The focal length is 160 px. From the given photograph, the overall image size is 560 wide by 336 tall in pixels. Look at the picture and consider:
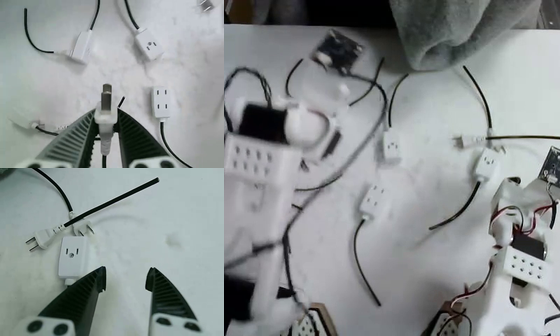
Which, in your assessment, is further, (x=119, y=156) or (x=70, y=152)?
(x=119, y=156)

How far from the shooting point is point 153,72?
0.852 feet

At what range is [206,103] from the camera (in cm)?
25.3

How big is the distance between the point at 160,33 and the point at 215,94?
0.131m

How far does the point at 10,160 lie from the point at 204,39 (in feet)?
1.341

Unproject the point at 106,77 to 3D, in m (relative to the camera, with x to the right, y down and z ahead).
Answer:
(-0.005, -0.008, 0.271)

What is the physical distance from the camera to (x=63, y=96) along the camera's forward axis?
283mm

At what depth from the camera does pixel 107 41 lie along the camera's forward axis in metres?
0.268

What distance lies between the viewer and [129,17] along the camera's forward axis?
0.861 feet

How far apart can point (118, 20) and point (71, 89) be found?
14.2 centimetres

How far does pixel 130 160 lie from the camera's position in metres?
0.083

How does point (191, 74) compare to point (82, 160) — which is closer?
point (82, 160)

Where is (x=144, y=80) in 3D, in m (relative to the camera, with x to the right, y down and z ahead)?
(0.059, -0.003, 0.263)

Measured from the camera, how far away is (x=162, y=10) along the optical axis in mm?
253

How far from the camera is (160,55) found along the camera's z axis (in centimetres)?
25.5

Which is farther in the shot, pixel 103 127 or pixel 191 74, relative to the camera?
pixel 191 74

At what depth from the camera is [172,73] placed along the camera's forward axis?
0.256m

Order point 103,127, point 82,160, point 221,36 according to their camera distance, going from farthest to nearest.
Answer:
point 221,36 → point 103,127 → point 82,160

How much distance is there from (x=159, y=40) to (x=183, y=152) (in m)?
0.185

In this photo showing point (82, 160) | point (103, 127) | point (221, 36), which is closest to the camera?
point (82, 160)

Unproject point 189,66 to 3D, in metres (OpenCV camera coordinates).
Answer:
(0.127, -0.024, 0.251)

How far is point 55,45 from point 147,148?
24.5 centimetres

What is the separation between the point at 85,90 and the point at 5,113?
165 mm
